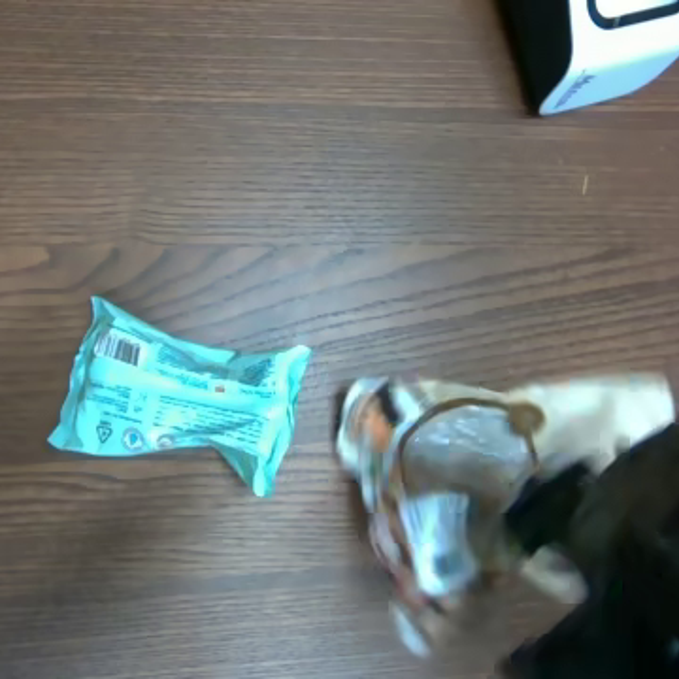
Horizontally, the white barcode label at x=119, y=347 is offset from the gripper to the left.
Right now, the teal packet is 232 millimeters from the gripper tips.
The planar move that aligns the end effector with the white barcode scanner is 186 millimeters right and 71 millimeters up.
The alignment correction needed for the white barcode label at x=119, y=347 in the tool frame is 80 millimeters left and 74 millimeters down.
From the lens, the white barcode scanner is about 347 millimeters away.
